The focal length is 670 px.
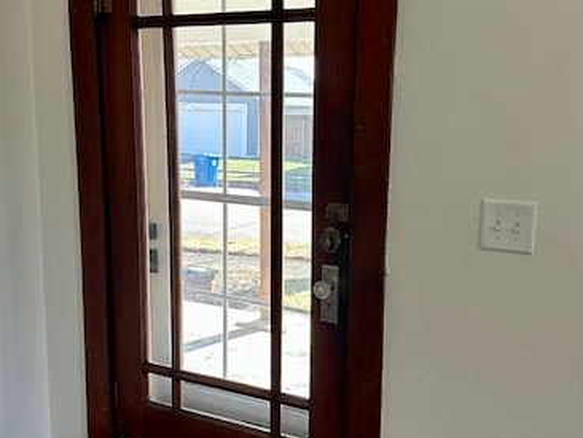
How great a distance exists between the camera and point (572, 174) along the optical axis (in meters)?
1.46

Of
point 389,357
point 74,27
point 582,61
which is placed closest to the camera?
point 582,61

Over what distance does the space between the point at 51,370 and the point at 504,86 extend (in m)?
1.73

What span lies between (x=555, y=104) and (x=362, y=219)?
0.52 m

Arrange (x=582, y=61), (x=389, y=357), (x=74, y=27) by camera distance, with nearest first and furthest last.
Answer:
(x=582, y=61) → (x=389, y=357) → (x=74, y=27)

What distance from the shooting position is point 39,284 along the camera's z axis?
225cm

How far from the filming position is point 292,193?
5.93ft

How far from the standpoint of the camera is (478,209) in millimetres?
1558

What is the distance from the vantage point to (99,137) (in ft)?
6.67

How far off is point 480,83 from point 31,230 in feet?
4.87

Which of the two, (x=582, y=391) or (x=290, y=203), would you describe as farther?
(x=290, y=203)

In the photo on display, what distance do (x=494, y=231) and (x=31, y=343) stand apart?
156 centimetres

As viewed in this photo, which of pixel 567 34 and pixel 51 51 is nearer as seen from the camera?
pixel 567 34

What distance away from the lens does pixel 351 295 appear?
1.73 metres

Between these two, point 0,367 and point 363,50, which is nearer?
point 363,50

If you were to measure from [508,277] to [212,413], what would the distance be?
0.99 meters

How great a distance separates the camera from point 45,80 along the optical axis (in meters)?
2.13

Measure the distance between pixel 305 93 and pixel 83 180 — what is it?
0.78 meters

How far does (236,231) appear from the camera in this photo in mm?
1907

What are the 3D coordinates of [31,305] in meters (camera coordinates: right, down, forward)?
(-0.86, 0.28, 2.24)

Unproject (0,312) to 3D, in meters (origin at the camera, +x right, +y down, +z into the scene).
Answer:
(-0.92, 0.30, 2.14)

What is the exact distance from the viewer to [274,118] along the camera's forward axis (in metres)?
1.78

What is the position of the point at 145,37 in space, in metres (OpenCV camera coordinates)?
(-0.42, -0.52, 1.94)
